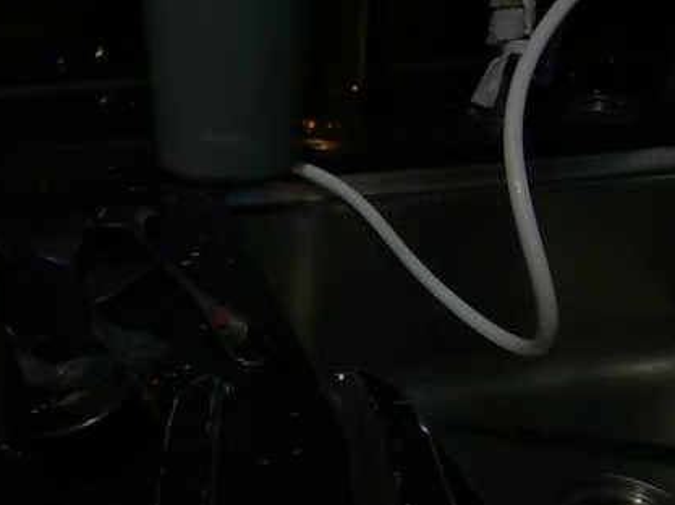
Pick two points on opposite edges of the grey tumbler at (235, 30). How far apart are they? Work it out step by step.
Physical size ≈ 10.6 cm
Edges: (148, 30), (303, 30)
Apparent size = 303 - 148 = 155 px
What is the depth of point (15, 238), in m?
0.343
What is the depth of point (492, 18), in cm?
54.8
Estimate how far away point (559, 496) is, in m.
0.504
